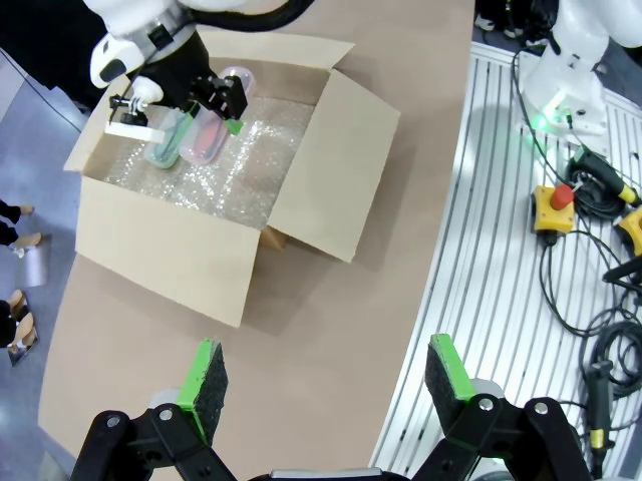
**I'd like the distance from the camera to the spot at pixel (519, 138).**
675 mm

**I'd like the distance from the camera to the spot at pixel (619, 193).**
570 mm

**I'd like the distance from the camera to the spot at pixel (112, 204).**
483 mm

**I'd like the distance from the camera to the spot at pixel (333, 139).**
456 mm

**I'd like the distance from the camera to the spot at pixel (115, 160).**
567 mm

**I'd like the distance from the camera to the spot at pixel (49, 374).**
522 mm

